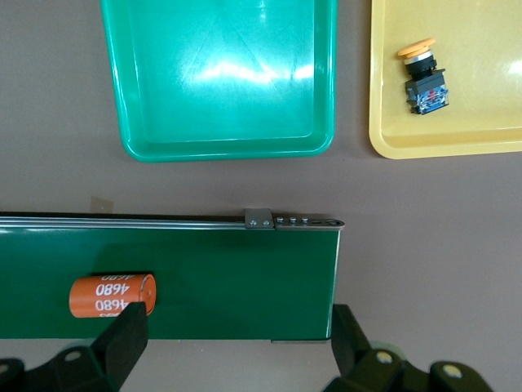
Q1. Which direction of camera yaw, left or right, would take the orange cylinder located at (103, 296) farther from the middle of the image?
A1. right

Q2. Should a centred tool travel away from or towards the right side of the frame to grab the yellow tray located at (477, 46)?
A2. towards

